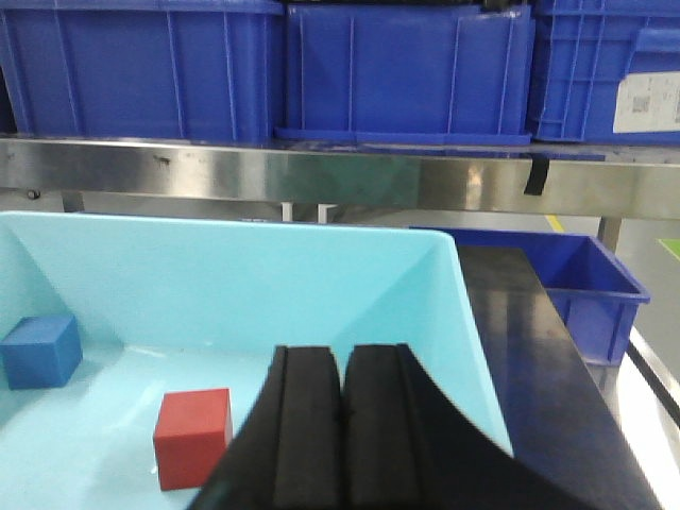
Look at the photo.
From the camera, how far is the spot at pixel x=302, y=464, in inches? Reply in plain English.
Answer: Relative to the camera, the spot at pixel x=302, y=464 sits at a depth of 3.0 inches.
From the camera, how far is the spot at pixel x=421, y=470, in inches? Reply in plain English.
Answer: Relative to the camera, the spot at pixel x=421, y=470 sits at a depth of 2.9 inches.
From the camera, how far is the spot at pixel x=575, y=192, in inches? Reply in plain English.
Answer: Relative to the camera, the spot at pixel x=575, y=192 sits at a depth of 21.5 inches.
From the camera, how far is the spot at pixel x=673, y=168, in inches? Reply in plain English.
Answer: Relative to the camera, the spot at pixel x=673, y=168 sits at a depth of 20.8 inches.
